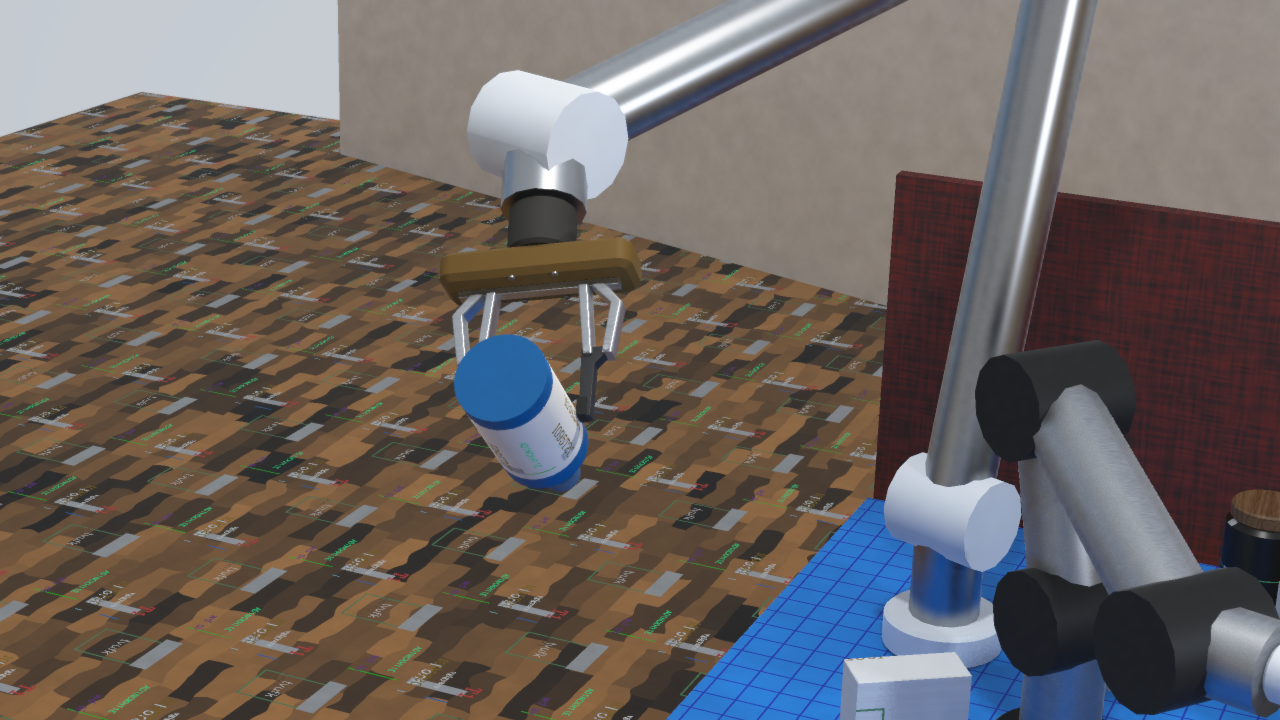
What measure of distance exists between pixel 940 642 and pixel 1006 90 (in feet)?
1.69

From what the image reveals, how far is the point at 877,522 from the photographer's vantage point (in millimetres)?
2381

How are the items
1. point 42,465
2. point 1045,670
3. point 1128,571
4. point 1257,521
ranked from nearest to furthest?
point 1128,571 → point 1045,670 → point 1257,521 → point 42,465

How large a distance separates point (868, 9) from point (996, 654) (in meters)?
0.64

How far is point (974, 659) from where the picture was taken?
2060 millimetres

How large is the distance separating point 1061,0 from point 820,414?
3036 mm

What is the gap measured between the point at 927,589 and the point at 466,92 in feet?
15.26

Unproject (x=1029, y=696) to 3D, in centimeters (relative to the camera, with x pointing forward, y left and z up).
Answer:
(185.3, -32.9, -28.4)

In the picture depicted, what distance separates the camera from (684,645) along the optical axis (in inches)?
151.91

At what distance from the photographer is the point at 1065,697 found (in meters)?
1.83

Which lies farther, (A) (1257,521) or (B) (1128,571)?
(A) (1257,521)

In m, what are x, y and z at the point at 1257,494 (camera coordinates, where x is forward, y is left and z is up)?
(2.105, -0.592, -0.129)

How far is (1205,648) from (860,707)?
0.27 m

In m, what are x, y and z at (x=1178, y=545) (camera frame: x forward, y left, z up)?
(1.610, -0.395, -0.136)

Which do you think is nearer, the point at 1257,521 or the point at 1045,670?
the point at 1045,670

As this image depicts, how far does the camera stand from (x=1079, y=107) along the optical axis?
517.7 centimetres

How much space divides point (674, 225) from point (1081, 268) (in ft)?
12.52

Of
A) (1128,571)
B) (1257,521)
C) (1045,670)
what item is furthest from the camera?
(1257,521)

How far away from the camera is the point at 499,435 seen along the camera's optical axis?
61.56 inches

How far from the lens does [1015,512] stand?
2055 millimetres

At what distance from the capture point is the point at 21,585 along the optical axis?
4.00 metres

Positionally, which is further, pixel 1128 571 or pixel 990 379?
pixel 990 379

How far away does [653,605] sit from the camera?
4004 millimetres
